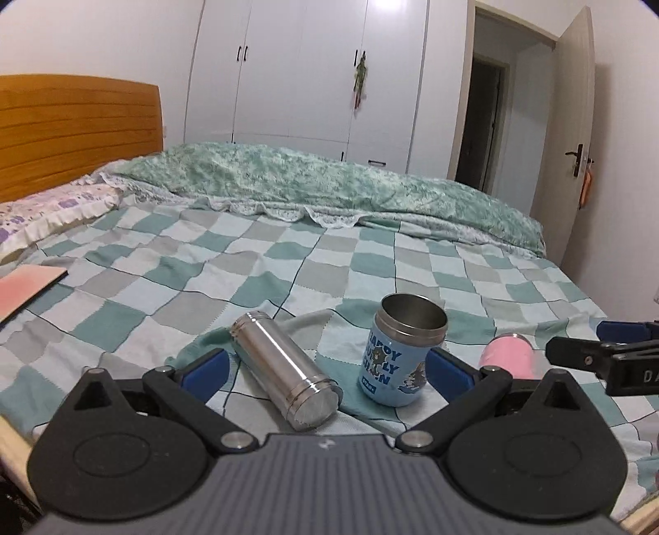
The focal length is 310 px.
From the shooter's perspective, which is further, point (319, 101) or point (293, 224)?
point (319, 101)

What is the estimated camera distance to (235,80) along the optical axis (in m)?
1.890

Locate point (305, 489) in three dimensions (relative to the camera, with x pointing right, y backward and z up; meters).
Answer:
(-0.004, -0.046, -0.039)

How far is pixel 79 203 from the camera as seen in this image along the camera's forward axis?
2.354 ft

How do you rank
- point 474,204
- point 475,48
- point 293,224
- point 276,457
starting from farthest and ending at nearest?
point 475,48
point 474,204
point 293,224
point 276,457

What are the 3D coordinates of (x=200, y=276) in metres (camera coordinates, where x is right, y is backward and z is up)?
(-0.245, -0.551, -0.003)

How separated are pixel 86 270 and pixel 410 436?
0.684 metres

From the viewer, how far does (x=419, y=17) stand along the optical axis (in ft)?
5.100

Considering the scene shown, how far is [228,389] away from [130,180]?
40.46 inches

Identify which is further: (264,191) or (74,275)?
(264,191)

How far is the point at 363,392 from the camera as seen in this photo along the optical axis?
344 mm

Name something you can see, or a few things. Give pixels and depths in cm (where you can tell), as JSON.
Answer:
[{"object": "pink book", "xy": [24, 290]}, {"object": "pink cup", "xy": [508, 356], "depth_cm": 31.6}, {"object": "rolled green quilt", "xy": [329, 187], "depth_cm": 104.4}, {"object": "pillow", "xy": [53, 210]}, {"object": "light blue cartoon cup", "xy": [401, 356], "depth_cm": 29.7}, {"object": "steel flask", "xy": [286, 370], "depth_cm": 30.3}]

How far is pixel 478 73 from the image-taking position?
2757 mm

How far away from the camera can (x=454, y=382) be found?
0.359 ft

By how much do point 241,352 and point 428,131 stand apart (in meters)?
2.065

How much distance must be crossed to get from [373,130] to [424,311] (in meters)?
1.940

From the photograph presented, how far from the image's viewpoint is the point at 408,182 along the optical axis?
1048mm

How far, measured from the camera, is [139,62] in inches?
51.22
